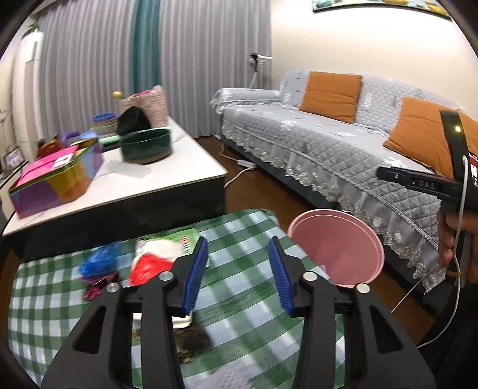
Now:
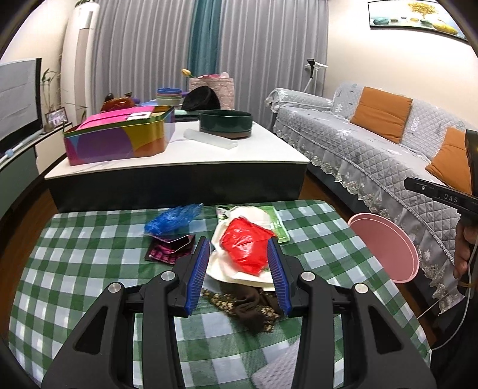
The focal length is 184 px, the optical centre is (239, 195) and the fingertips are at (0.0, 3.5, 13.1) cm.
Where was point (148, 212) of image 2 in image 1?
[83, 253]
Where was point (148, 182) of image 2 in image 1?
[76, 226]
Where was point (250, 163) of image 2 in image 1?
[158, 190]
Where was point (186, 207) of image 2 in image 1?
[106, 247]
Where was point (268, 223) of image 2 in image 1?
[178, 252]
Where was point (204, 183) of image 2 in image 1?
[128, 216]
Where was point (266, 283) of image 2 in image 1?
[174, 321]
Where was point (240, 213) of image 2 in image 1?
[148, 248]
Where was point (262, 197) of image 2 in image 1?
[185, 219]
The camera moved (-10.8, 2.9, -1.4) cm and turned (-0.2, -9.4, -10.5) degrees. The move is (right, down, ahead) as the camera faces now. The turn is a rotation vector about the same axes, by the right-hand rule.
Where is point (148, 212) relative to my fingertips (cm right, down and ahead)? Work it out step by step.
Same point in image 1: (83, 253)
Lens distortion: too large to triangulate
Depth by eye ≈ 32.8 cm
Right of the camera ≈ -17.8 cm
Down from the camera ≈ 3.4 cm
From the fingertips = (right, down, depth) - fingertips = (-17.8, 3.4, 32.8) - (0.0, 3.5, 13.1) = (-17.8, -0.1, 19.7) cm
Between the fingers? no
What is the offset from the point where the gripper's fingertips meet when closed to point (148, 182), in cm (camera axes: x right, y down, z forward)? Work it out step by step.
Same point in image 1: (76, 226)
Lens distortion: too large to triangulate
Depth by eye ≈ 30.6 cm
Right of the camera ≈ -16.5 cm
Down from the camera ≈ -2.3 cm
From the fingertips = (right, down, depth) - fingertips = (-16.5, -2.3, 30.6) - (0.0, 3.5, 13.1) = (-16.5, -5.8, 17.5) cm
Between the fingers? no
